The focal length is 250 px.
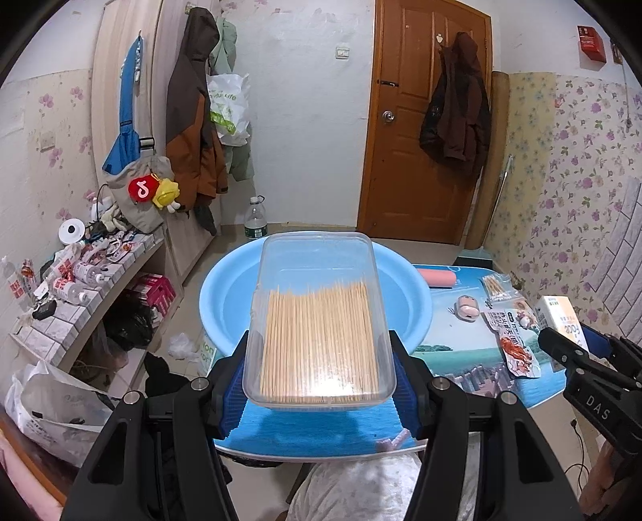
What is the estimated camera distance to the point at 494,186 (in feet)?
4.30

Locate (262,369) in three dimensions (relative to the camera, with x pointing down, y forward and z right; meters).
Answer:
(0.040, 0.094, -0.024)

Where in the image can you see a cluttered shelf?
[76,276]

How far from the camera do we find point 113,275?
600mm

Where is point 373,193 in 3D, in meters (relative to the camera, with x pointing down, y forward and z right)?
(-0.534, 1.602, 0.365)

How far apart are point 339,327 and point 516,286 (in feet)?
5.51

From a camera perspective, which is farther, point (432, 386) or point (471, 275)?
point (471, 275)

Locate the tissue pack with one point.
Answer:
(559, 316)

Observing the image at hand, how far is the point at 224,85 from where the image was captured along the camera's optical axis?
841 millimetres

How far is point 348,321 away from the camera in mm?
109

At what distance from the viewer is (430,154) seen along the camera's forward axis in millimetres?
1413

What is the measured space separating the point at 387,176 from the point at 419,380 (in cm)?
165.8

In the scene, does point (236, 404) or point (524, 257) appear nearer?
point (236, 404)

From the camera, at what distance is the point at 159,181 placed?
750mm

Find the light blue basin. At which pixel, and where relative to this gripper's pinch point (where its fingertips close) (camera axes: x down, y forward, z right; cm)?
(405, 304), offset (0.5, 15.1, 10.2)

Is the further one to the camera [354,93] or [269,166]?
[269,166]

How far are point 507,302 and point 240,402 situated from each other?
20.43 inches

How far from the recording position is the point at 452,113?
1.10 m

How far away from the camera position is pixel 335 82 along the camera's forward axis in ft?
3.86

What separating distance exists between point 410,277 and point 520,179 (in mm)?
1557
